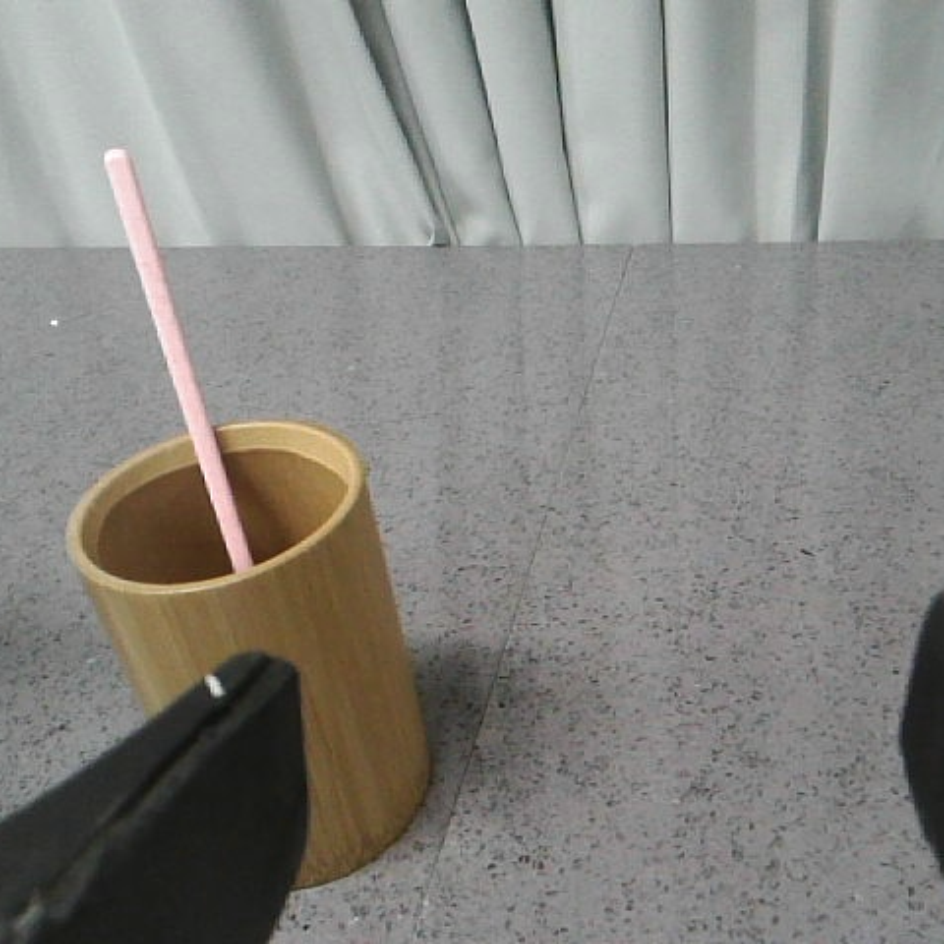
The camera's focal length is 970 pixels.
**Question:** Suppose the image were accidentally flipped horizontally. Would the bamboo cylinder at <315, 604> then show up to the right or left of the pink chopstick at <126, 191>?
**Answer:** left

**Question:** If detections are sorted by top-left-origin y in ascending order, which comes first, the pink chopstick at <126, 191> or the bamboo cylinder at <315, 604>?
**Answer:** the pink chopstick

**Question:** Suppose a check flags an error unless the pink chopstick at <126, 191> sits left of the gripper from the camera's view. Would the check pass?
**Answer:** yes

